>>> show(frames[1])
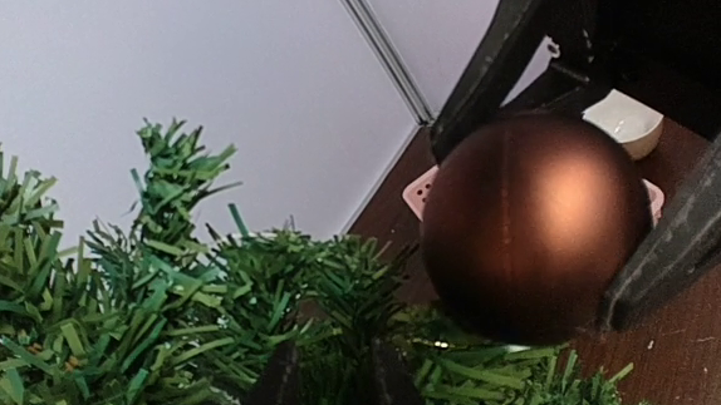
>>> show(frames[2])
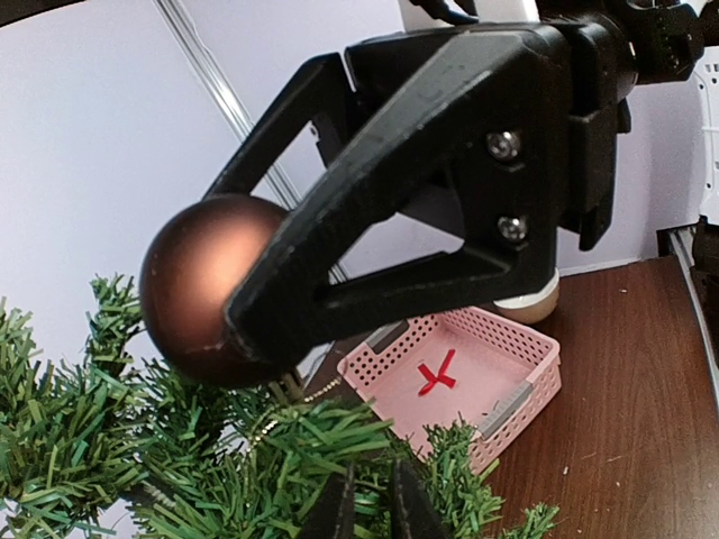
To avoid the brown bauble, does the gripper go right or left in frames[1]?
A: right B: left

B: left

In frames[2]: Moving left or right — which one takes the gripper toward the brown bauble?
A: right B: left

B: left

